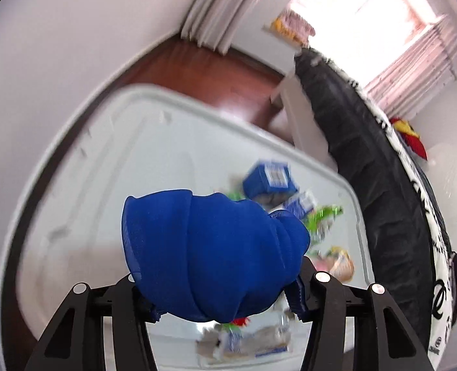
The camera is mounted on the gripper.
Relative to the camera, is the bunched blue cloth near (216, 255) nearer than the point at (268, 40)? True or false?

True.

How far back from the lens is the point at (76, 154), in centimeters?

About 20.4 centimeters.

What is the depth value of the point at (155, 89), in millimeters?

About 335 millimeters.

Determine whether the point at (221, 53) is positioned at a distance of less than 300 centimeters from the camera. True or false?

True.

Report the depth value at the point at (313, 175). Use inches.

About 17.7 inches.

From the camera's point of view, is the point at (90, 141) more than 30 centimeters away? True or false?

False.

